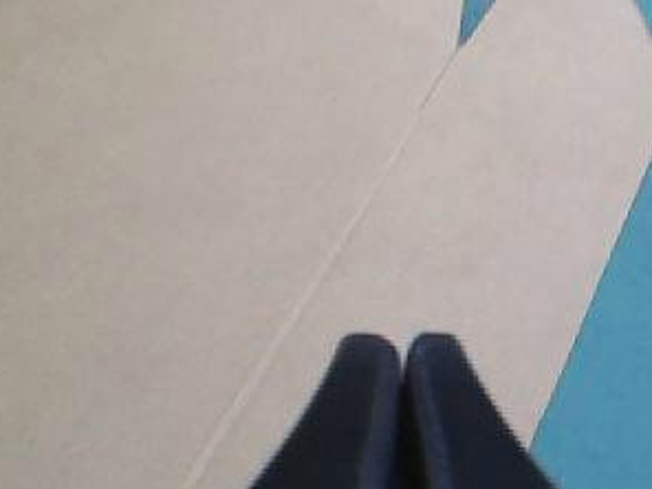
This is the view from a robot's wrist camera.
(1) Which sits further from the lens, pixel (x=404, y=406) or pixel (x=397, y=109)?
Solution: Comparing how far pixel (x=397, y=109) and pixel (x=404, y=406) are from the camera, the farther is pixel (x=397, y=109).
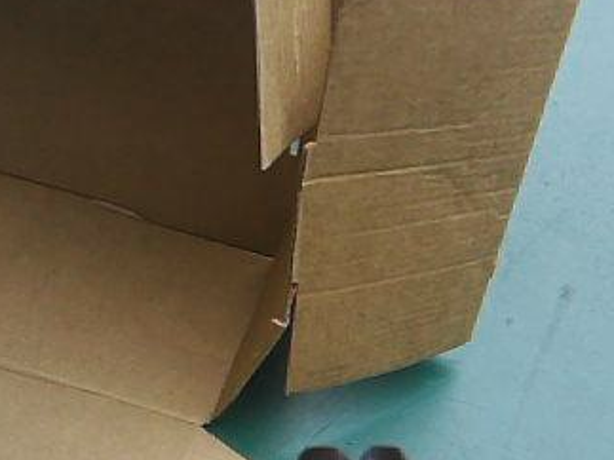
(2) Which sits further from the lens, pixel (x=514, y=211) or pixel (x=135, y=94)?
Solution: Comparing how far pixel (x=135, y=94) and pixel (x=514, y=211) are from the camera, the farther is pixel (x=514, y=211).
